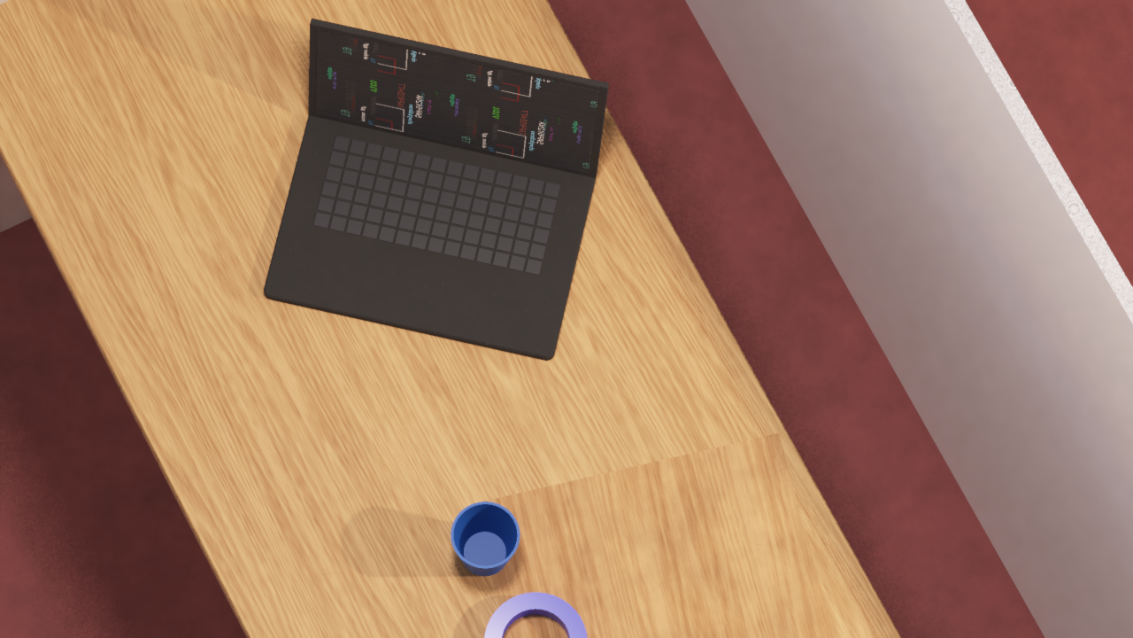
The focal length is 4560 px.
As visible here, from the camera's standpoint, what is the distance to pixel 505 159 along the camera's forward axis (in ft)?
17.126

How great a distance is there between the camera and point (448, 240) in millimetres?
5188

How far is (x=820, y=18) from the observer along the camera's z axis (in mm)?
5442

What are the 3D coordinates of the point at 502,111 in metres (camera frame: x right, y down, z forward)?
(-0.072, -0.233, 5.125)

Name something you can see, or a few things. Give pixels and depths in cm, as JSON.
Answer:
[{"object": "cup", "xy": [485, 537], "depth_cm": 508.9}]

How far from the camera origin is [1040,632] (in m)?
5.806

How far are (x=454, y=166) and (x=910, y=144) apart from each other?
0.541 meters

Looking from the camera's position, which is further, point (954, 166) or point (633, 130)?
point (633, 130)

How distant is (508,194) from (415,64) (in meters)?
0.219

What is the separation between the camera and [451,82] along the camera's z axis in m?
5.094

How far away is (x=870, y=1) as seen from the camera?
5200mm

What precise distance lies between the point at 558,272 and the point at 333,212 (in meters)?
0.267

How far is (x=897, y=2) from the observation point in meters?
5.098

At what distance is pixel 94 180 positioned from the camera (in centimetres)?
521.3

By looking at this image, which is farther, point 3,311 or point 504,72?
point 3,311

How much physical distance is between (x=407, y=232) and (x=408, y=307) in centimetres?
9.0

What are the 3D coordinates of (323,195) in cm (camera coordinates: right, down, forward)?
(-27.7, -14.1, 520.1)
